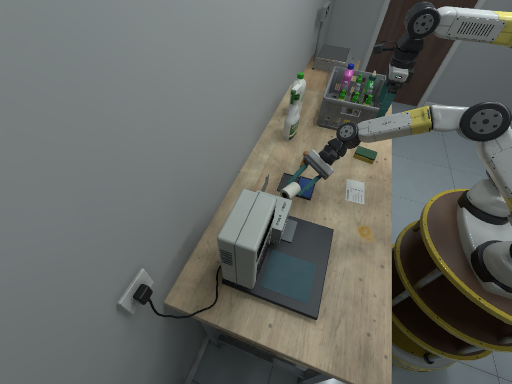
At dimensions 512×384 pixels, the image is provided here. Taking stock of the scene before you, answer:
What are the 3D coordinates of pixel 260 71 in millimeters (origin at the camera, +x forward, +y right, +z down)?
(989, 18, -483)

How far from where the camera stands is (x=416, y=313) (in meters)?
1.17

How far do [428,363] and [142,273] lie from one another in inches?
58.24

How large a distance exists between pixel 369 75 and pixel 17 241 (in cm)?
164.7

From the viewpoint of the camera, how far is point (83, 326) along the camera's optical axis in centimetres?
44.9

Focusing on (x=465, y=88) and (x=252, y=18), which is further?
(x=465, y=88)

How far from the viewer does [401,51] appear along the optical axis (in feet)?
2.35

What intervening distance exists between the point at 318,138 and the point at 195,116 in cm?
82.4

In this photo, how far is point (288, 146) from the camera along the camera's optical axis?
122.8 cm

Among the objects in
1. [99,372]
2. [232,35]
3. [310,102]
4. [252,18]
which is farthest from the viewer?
[310,102]

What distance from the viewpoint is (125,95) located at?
391 millimetres

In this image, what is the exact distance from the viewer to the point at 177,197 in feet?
2.11

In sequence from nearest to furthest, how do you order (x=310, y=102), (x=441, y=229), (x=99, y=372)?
(x=99, y=372) < (x=441, y=229) < (x=310, y=102)

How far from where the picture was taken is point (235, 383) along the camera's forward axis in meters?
1.33

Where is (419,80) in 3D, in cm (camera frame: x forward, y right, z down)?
(306.2, 202.7, -138.3)

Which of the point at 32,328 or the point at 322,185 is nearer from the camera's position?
the point at 32,328

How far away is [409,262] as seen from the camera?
109.2 cm

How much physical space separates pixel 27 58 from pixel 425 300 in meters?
1.30

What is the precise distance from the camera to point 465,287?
79.8 cm

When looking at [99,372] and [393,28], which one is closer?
[99,372]

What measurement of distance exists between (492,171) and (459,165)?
2.38 meters

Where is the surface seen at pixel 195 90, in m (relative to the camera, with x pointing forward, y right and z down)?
(0.578, -0.142, -0.238)

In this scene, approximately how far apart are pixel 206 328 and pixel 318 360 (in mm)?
596
